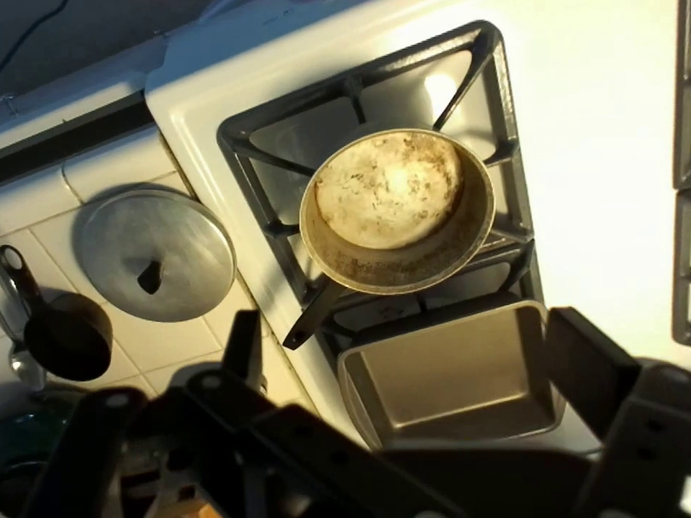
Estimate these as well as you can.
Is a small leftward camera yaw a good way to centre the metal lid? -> Yes
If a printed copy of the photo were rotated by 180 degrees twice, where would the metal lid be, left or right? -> Left
